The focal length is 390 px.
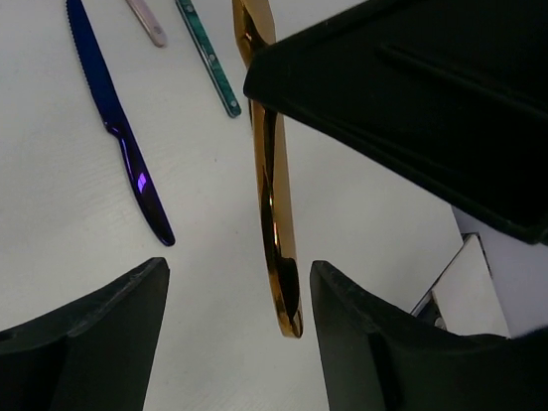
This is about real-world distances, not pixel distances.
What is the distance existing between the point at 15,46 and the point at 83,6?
62 millimetres

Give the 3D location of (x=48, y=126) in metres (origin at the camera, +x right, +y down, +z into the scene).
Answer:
(-0.157, -0.055, 0.263)

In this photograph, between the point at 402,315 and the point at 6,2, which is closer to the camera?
the point at 402,315

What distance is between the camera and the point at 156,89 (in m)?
0.323

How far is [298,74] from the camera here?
0.100 metres

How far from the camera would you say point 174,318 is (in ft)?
0.987

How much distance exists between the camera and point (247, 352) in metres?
0.342

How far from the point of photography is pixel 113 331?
88mm

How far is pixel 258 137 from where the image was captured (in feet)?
0.378

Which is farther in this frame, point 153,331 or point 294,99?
point 153,331

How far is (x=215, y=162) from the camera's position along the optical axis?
13.81 inches

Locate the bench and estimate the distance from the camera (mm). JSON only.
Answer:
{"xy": [19, 227], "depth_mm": 241}

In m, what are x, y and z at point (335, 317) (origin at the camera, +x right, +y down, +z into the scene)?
(0.016, 0.029, 0.101)

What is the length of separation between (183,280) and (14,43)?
207mm

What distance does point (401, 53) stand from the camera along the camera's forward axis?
3.54 inches

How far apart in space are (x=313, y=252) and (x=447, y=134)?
330mm

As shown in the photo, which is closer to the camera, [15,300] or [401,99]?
[401,99]

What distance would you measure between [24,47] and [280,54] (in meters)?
0.247
